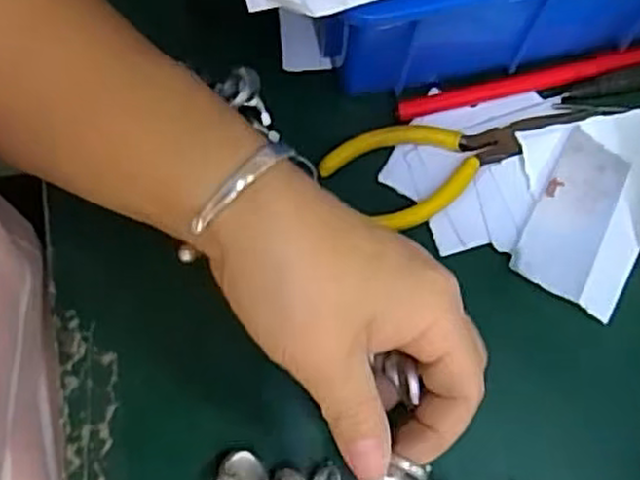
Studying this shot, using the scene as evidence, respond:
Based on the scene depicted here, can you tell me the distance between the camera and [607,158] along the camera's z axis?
0.333 metres

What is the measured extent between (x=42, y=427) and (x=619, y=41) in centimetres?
31.4

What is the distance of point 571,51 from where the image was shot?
344mm

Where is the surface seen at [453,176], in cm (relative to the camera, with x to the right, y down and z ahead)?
(6.0, -2.8, 32.6)

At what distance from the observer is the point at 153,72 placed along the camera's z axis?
0.818 ft

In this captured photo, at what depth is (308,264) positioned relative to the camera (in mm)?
228

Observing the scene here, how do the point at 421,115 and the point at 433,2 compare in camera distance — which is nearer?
the point at 433,2

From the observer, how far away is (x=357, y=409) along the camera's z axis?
0.245 m

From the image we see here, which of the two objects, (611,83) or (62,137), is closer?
(62,137)

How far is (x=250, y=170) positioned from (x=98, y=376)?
126mm

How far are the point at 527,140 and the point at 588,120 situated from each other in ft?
0.108

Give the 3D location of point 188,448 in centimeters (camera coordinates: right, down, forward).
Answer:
(-5.4, 8.6, 29.5)

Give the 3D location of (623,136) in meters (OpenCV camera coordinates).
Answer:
(0.140, -0.048, 0.337)

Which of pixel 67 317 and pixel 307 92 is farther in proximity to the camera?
pixel 307 92

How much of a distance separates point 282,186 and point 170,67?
6.2 centimetres

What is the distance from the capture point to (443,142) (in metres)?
0.328

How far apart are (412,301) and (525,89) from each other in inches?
6.06

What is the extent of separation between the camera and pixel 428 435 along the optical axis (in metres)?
0.253

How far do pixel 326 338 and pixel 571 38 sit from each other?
19.9 cm

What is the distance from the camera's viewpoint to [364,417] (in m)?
0.246

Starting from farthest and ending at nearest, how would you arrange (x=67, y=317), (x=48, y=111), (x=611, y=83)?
(x=611, y=83) → (x=67, y=317) → (x=48, y=111)

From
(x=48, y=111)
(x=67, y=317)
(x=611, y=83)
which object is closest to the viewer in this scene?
(x=48, y=111)

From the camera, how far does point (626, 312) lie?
0.319m
